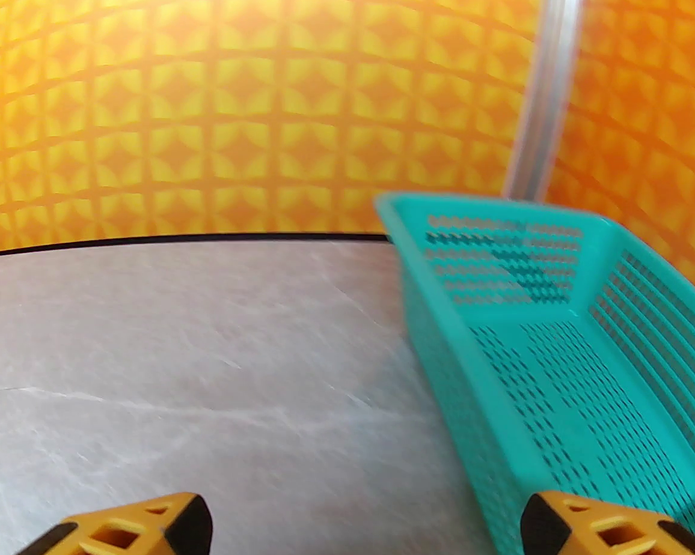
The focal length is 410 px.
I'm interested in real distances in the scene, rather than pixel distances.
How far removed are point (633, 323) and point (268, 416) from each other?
314mm

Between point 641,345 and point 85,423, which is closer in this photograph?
point 85,423

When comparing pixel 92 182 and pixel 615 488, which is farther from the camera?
pixel 92 182

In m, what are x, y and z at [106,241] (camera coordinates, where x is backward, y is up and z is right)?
(-0.425, 0.049, -0.294)

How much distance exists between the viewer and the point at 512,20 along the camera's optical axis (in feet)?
1.192

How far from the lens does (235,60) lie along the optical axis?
35.4cm

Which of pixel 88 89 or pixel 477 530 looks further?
pixel 88 89

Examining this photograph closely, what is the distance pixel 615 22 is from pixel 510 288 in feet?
1.078

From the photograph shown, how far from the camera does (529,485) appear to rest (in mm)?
116

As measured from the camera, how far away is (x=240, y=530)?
169mm

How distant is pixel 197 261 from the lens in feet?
1.254

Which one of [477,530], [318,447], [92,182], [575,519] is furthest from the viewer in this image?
[92,182]

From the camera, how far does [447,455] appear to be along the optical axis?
22.6 cm

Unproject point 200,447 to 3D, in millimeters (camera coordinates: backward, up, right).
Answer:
(-212, -99, -88)

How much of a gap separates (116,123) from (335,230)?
0.951 feet

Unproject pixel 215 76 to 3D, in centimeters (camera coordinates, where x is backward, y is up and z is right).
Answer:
(-35.9, 20.9, -13.5)

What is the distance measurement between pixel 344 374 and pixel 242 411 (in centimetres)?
7.5

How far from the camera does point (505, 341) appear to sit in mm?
320

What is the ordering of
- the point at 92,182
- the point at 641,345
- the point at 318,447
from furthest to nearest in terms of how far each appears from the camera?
the point at 92,182 → the point at 641,345 → the point at 318,447

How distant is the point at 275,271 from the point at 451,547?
281 millimetres

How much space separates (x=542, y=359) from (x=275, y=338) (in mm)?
218

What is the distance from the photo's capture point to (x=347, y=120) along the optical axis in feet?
1.345

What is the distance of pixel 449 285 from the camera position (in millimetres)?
329
